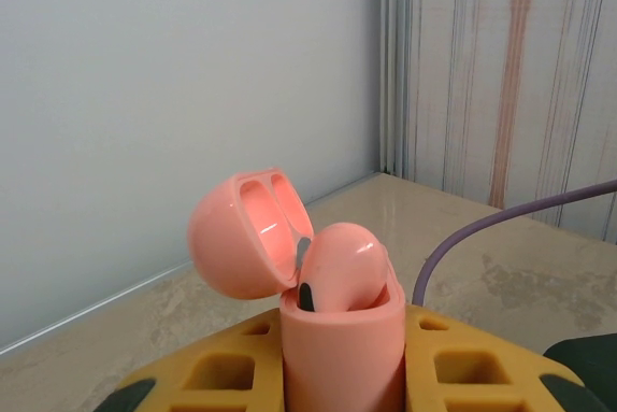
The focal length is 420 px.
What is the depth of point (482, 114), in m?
0.797
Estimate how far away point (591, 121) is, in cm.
67.1
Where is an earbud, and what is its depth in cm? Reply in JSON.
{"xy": [342, 278], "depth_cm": 6.9}
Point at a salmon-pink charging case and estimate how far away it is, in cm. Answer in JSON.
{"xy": [342, 358], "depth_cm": 6.2}
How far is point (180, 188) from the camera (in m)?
0.686
